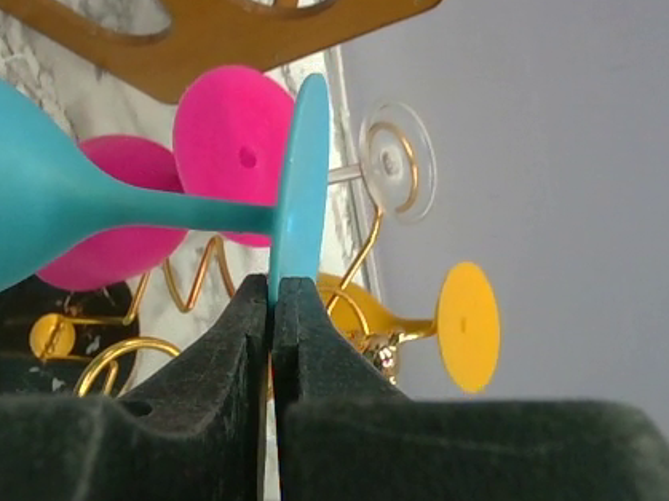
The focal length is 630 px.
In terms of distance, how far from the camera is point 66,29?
0.487 m

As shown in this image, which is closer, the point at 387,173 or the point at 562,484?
the point at 562,484

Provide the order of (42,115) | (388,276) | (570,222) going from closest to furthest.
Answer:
1. (42,115)
2. (570,222)
3. (388,276)

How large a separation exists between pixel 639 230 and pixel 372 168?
423mm

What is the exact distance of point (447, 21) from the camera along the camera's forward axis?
72.2cm

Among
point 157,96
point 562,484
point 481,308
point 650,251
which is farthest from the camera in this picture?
point 650,251

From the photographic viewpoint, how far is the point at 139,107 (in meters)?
0.568

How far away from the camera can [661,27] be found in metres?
0.593

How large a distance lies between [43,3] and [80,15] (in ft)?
0.097

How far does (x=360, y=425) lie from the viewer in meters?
0.034

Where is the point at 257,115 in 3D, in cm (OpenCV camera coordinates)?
(-3.2, -5.6, 25.6)

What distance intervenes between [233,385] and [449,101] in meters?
0.698

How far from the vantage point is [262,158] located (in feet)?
0.849

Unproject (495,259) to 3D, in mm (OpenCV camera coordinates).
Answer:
(186, 9, 737)

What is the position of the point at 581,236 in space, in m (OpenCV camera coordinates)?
(0.261, -0.015, 0.673)

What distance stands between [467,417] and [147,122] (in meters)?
0.582

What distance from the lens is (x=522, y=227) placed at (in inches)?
28.02

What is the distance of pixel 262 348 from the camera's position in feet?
0.343

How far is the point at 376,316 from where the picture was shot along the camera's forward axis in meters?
0.401

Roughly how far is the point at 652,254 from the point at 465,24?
1.046 feet

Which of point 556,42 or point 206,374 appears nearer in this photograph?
point 206,374

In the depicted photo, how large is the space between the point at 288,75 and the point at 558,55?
298 millimetres

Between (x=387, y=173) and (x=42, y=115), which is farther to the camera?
(x=387, y=173)
